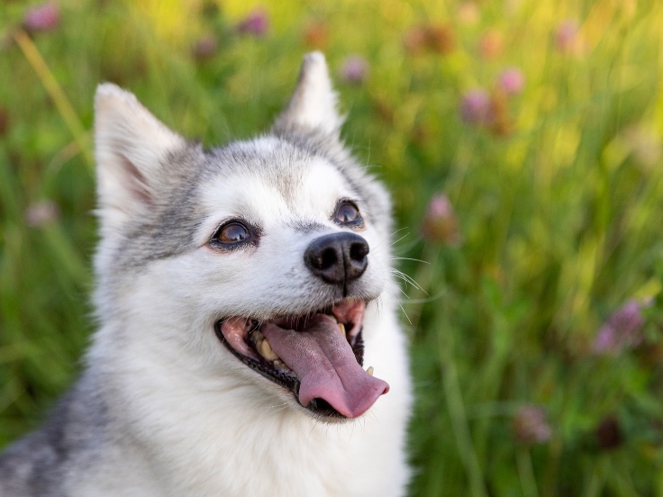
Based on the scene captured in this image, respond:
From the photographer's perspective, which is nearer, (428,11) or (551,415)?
(551,415)

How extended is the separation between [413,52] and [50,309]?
1911 mm

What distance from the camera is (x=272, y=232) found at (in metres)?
2.90

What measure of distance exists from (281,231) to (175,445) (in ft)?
2.17

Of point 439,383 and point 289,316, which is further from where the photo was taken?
point 439,383

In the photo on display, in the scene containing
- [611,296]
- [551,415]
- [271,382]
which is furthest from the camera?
[611,296]

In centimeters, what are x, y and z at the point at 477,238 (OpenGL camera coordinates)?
(61, 4, -429)

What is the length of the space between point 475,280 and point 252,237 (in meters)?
1.51

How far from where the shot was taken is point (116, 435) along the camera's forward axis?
2893 mm

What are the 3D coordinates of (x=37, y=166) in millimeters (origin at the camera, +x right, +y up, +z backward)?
(-1364, 382, -4703)

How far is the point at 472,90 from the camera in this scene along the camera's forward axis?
4.17 meters

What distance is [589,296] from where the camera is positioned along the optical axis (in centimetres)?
416

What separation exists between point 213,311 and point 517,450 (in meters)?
1.52

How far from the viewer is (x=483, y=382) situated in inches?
153

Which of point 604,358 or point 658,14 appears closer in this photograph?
point 604,358

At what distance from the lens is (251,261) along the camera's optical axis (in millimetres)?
2828

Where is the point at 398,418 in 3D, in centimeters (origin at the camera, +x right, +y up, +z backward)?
(20, -50, -303)

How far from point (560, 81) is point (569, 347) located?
4.04ft

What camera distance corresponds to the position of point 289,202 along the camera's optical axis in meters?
3.01

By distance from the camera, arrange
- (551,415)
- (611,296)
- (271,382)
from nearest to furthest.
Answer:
(271,382), (551,415), (611,296)

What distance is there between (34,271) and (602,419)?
8.05 ft

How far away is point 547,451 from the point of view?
12.5 ft

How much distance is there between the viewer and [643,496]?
3.79m
